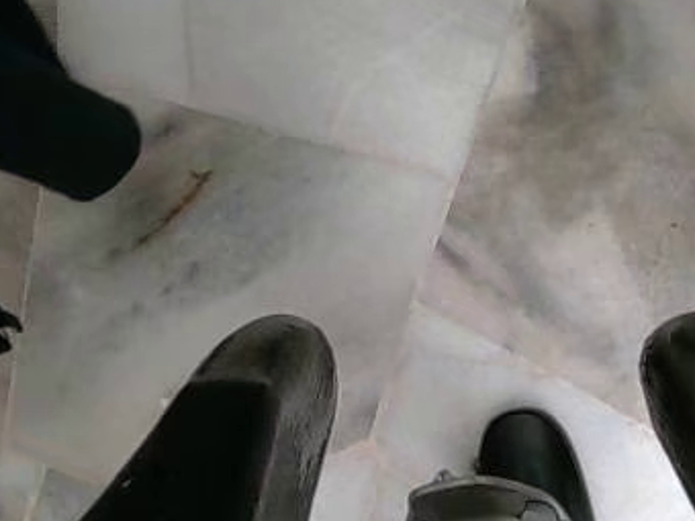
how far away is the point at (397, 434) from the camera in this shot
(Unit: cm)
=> I'd say 61.2 cm.
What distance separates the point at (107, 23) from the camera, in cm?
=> Somewhere near 69.8 cm.
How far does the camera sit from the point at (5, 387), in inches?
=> Approximately 26.8 in.
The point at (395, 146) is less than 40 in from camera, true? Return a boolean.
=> True
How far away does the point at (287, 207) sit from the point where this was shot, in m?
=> The camera is 0.650 m from the point at (287, 207).
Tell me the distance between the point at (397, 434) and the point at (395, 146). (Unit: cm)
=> My estimate is 21.9 cm.
